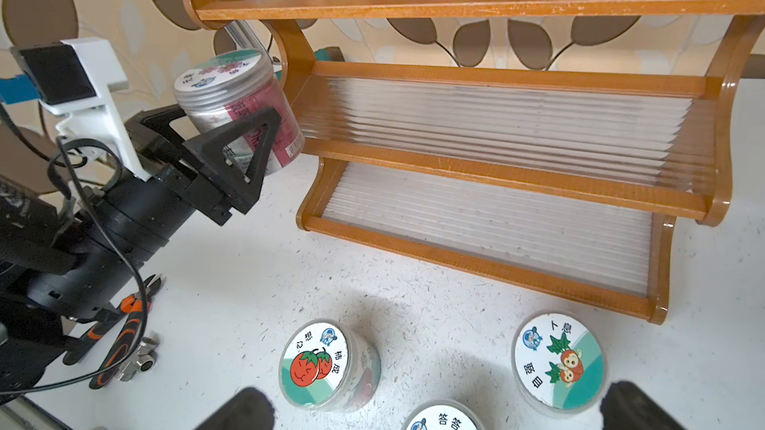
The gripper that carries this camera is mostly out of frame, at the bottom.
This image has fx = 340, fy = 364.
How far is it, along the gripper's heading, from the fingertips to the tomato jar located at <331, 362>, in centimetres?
About 18.6 centimetres along the axis.
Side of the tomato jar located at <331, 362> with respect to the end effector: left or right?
Left, I think.
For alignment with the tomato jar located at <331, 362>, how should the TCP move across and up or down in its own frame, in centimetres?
Move 10.2 centimetres left and 19.7 centimetres down.
